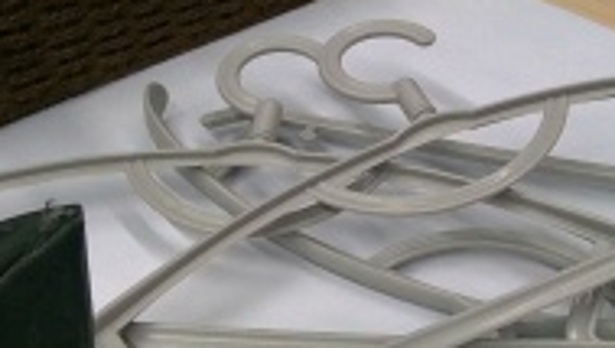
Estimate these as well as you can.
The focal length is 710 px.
Measure how far the point at (47, 294) and the point at (314, 346) are from each other. (Unit: inches) Tell me briefly.
Answer: It's about 7.8 inches.
how far is the point at (304, 297) from the point at (463, 252) in real life
(Unit: inches) Tell me briefly.
Answer: Close to 2.9 inches.
how far past the point at (314, 346) is the point at (463, 252), depth-wise
(Unit: inches) Tell me briefly.
Answer: By about 1.7 inches.
Say which is nearer to the lens: the point at (460, 37) or the point at (47, 294). Tell me briefly.
Answer: The point at (47, 294) is in front.
